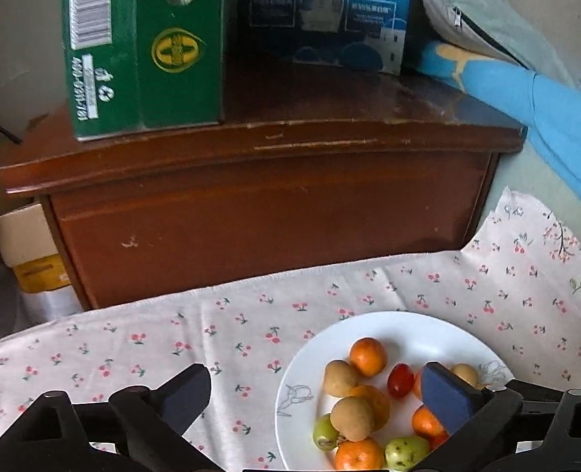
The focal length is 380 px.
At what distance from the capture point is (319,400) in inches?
10.28

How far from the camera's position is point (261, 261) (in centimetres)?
36.3

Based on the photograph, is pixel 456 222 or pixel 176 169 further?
pixel 456 222

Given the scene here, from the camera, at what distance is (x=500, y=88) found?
14.24 inches

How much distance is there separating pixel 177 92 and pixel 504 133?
304mm

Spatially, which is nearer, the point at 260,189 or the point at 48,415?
the point at 48,415

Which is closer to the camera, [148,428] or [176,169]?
[148,428]

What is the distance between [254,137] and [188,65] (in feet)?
0.24

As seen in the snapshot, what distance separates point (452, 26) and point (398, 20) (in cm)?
7.8

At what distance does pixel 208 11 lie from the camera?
0.21m

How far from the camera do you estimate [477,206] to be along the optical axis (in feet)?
1.31

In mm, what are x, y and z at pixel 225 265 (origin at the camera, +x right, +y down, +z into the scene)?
(-61, 27, 353)

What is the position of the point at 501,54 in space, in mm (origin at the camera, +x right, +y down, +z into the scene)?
(252, -233, 374)

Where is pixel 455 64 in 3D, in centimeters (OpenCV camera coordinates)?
(21.2, -23.4, 43.1)

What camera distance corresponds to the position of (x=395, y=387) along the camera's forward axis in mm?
259

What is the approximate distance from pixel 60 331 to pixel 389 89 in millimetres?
420

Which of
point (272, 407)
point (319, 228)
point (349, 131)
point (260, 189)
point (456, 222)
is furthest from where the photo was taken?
point (456, 222)

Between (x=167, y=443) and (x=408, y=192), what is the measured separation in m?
0.34

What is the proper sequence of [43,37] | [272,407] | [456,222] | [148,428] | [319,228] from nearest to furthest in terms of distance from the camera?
[148,428]
[272,407]
[319,228]
[456,222]
[43,37]

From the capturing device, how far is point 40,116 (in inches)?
22.07

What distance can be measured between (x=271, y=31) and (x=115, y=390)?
46.9 centimetres

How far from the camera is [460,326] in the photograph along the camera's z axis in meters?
0.33

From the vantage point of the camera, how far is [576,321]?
28.0 centimetres
